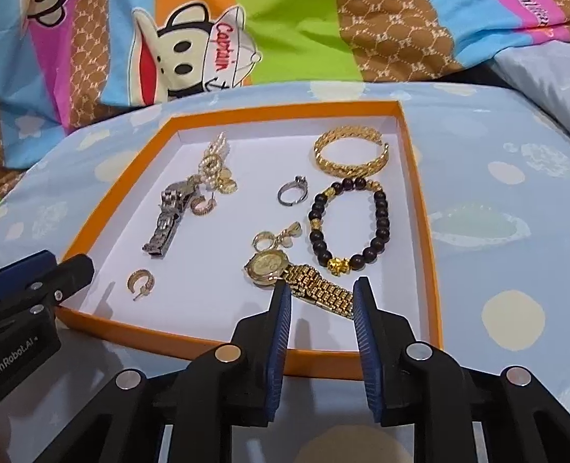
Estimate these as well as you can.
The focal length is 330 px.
Give me the direct distance from the silver watch at pixel (167,219) to the gold watch at pixel (298,275). ~0.105m
Estimate the distance between the camera and the point at (363,429). ~0.114m
Need depth of the pale blue cushion at pixel (559,251) from the camera. ~0.147m
How far does the camera sit from the silver watch at pixel (167,219)? ~0.215m
Could you check which is nearer to the camera, the gold watch at pixel (298,275) or the point at (244,94)? the gold watch at pixel (298,275)
